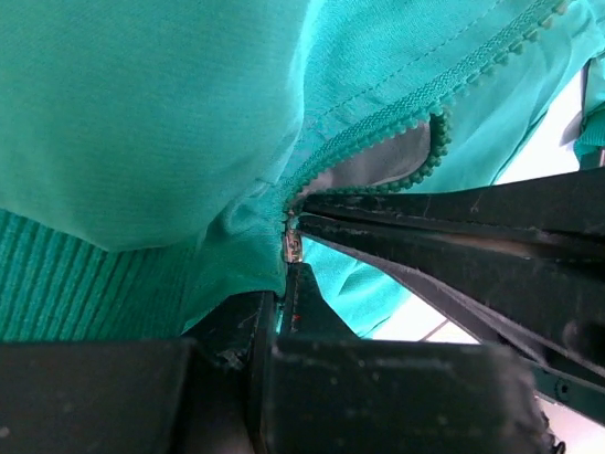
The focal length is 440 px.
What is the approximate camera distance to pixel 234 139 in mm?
97

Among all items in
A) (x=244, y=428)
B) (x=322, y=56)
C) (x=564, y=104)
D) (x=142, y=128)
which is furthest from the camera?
(x=564, y=104)

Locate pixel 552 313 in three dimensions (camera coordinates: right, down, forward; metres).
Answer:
(0.052, 0.018, 0.090)

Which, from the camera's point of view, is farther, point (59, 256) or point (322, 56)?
point (322, 56)

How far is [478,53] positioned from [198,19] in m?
0.09

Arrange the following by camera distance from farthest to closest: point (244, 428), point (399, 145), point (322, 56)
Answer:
point (399, 145), point (322, 56), point (244, 428)

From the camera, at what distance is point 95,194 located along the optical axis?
0.287 feet

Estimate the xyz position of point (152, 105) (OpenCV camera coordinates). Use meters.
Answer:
(-0.029, -0.024, 0.083)

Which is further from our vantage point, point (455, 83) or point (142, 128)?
point (455, 83)

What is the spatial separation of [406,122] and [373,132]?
11 millimetres

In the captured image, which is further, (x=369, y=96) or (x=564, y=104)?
(x=564, y=104)

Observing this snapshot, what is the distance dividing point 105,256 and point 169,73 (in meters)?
0.04

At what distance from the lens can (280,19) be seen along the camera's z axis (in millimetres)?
88

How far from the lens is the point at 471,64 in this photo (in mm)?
132

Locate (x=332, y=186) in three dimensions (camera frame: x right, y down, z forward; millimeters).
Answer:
(10, -13, 137)

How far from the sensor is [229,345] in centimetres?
7.7

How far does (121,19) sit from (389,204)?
0.08 metres

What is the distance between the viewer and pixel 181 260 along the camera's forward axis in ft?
0.36

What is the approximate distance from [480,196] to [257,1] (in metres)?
0.07

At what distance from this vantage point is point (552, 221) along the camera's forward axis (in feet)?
0.31

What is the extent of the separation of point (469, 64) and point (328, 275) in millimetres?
88

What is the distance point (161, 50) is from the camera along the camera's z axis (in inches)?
3.12

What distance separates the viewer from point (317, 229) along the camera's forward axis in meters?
0.13
